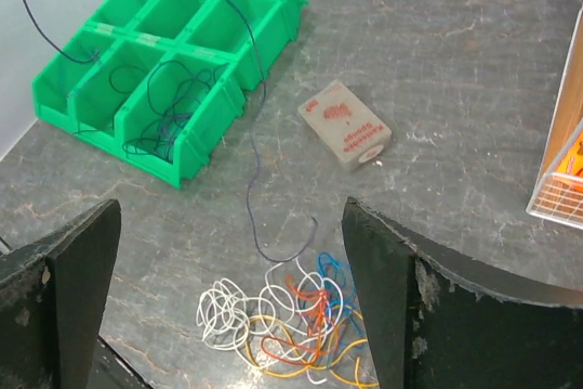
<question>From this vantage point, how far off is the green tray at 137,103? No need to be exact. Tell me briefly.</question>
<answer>The green tray at 137,103 sits about 0.60 m away.</answer>
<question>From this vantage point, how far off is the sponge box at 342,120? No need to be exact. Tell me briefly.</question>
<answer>The sponge box at 342,120 sits about 0.52 m away.</answer>
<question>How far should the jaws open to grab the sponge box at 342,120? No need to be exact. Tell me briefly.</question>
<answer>Maybe 0.07 m.</answer>
